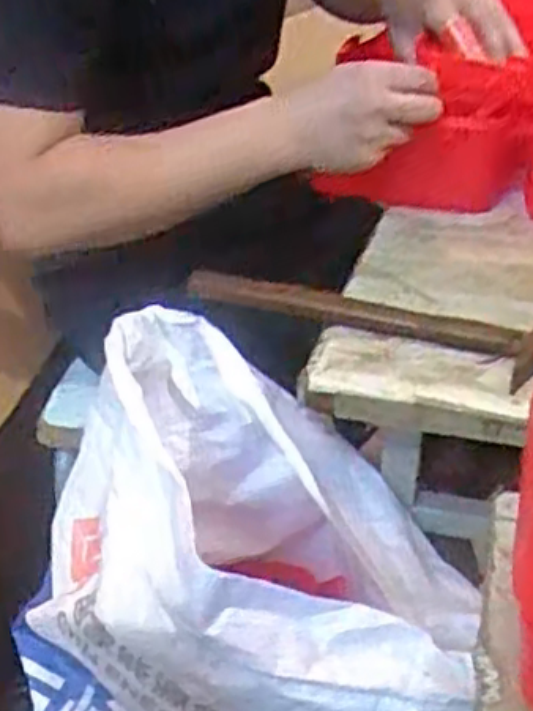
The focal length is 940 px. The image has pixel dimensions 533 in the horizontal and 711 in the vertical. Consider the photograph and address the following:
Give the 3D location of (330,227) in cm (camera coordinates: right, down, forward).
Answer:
(7.3, -14.1, 112.9)

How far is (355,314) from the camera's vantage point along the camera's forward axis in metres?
0.758

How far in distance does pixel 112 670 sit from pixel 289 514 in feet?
0.997

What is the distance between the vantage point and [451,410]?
0.665 metres

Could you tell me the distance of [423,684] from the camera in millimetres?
531

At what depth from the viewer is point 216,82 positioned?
127.4cm

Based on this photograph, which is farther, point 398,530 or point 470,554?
point 470,554

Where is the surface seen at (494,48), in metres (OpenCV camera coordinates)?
(0.196, -0.258, 0.879)

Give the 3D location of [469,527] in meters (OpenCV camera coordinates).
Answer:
(0.170, 0.145, 0.777)

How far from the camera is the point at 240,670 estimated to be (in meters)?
0.525

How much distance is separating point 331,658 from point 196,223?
0.527 meters

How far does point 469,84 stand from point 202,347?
31.9 centimetres

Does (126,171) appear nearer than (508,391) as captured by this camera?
No

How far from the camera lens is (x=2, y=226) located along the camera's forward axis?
3.119 ft

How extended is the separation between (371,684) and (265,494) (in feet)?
1.094

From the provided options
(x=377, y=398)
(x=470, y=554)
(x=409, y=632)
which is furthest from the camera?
(x=470, y=554)

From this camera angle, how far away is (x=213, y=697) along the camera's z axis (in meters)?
0.552

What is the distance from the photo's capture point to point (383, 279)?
0.847 m

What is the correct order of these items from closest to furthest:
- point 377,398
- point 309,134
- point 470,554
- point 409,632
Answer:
point 409,632
point 377,398
point 470,554
point 309,134

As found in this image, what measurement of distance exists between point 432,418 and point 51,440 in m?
0.524

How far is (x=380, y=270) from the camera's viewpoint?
857 mm

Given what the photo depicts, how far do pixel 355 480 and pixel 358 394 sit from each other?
90 millimetres

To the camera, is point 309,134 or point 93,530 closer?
point 93,530
